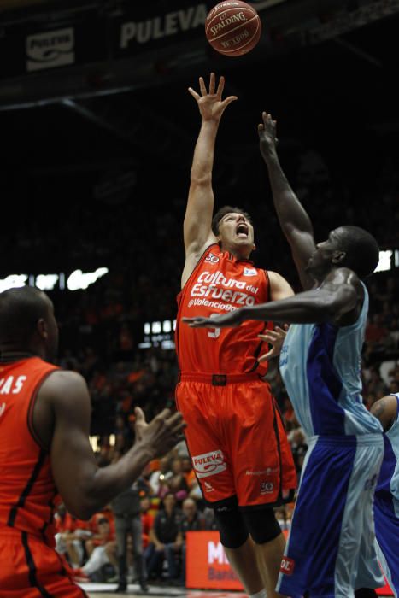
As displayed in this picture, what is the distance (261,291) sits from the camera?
559 cm

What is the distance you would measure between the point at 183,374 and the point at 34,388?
237 centimetres

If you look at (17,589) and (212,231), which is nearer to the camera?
(17,589)

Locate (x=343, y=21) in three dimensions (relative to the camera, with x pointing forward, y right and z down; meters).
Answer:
(15.91, 2.63, -5.06)

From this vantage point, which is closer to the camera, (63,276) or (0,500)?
(0,500)

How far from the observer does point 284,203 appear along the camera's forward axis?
4.94 metres

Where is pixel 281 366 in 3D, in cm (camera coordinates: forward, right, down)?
(442, 42, 34)

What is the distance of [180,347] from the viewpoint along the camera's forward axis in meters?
5.64

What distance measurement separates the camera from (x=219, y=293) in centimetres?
555

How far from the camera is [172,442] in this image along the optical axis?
3.39m

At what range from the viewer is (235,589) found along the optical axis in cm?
1166

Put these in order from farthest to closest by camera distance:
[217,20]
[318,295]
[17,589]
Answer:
1. [217,20]
2. [318,295]
3. [17,589]

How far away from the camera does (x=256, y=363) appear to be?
5.46 m

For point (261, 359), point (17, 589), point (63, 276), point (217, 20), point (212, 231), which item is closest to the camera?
point (17, 589)

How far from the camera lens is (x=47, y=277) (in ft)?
85.0

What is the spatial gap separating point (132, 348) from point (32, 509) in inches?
735

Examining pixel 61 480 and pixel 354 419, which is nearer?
pixel 61 480

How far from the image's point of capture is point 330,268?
4188 mm

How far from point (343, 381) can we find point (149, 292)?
748 inches

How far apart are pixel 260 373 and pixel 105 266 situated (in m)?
19.8

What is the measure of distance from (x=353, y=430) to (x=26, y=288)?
1736 mm

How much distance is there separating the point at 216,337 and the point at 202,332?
0.11 m

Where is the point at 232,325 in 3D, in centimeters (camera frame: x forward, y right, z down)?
(364, 14, 11)
